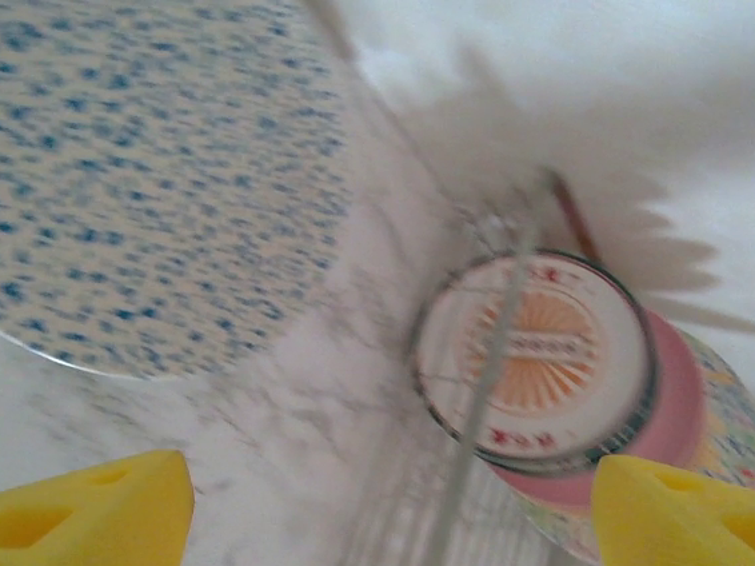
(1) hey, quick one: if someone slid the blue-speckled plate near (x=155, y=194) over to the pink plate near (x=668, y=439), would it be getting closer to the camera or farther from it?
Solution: farther
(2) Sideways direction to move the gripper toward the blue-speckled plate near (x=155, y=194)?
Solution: left
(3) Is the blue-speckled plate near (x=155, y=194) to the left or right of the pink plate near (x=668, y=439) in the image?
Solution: left
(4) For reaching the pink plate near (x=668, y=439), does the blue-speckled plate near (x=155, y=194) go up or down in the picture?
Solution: down
